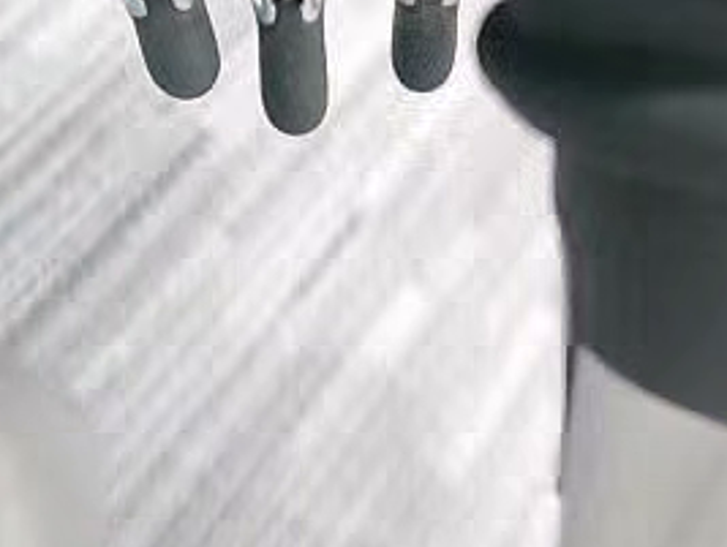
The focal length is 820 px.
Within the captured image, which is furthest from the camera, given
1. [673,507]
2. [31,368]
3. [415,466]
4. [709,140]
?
[415,466]

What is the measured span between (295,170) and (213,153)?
0.063 meters

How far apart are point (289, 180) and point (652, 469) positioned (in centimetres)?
53.0

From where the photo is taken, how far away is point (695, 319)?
2.57 inches

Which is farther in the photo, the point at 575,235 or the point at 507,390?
the point at 507,390

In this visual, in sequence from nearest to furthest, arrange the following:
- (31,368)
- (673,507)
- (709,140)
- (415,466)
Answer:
(709,140), (673,507), (31,368), (415,466)

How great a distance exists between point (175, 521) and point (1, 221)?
215 millimetres

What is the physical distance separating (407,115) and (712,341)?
60.6 centimetres

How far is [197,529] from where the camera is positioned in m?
0.528

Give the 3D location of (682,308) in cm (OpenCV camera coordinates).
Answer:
(2.5, 0.3, 6.5)

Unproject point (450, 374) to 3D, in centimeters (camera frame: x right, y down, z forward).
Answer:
(6.8, 7.7, 65.0)

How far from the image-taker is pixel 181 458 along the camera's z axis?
52.7cm

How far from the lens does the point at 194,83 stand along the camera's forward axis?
178 mm

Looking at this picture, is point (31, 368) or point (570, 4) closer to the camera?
point (570, 4)

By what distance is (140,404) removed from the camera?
51.7 cm

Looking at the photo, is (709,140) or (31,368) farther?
(31,368)

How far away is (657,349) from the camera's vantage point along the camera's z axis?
0.225ft

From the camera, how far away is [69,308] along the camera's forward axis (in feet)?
1.644

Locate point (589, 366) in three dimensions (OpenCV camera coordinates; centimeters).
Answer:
(2.0, 0.8, 7.5)

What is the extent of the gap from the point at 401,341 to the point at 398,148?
15.2 cm

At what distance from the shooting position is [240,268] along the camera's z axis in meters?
0.564

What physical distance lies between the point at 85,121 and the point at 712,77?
517mm

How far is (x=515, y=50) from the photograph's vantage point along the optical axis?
0.197 feet
